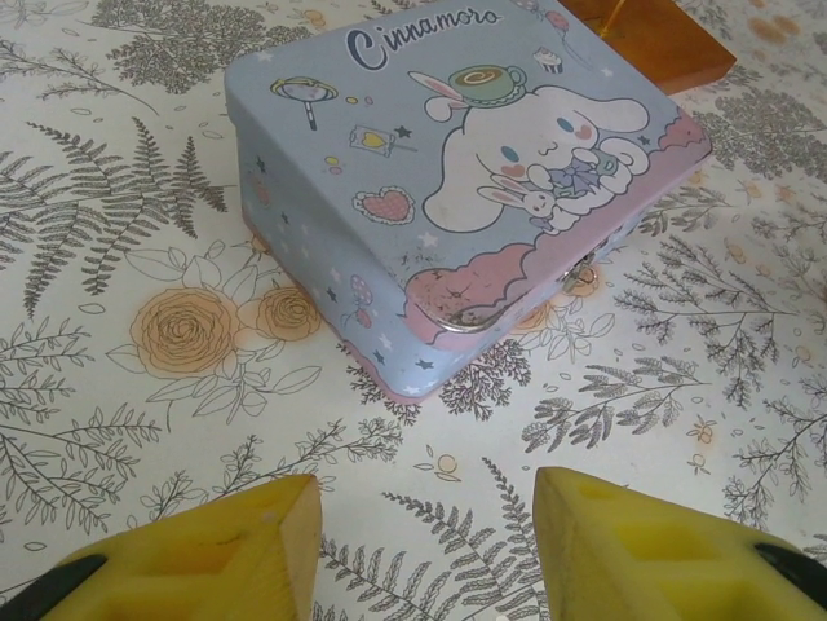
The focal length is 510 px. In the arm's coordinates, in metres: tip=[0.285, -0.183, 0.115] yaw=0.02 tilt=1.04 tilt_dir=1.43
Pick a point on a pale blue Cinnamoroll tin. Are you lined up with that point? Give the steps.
Pale blue Cinnamoroll tin: at (438, 167)
Where the gripper would land, going straight down: (355, 557)
Offset right in the picture ≈ 0.011 m
Offset up in the picture ≈ 0.113 m
Picture right, in the arm's axes = (cos(yaw), sin(yaw)) = (cos(0.02), sin(0.02)) = (1.000, 0.020)
Picture up, in the arm's axes = (-sin(yaw), cos(yaw)) = (-0.020, 1.000)
Move = offset right × picture right + offset up × picture up = 0.011 × (1.000, 0.020) + 0.113 × (-0.020, 1.000) = (0.009, 0.113) m
New position = tip + move = (0.285, -0.183) + (0.009, 0.113) = (0.294, -0.070) m
Length of the move = √(0.009² + 0.113²) = 0.113 m
Lined up (within 0.02 m)? 0.113 ≥ 0.02, so no
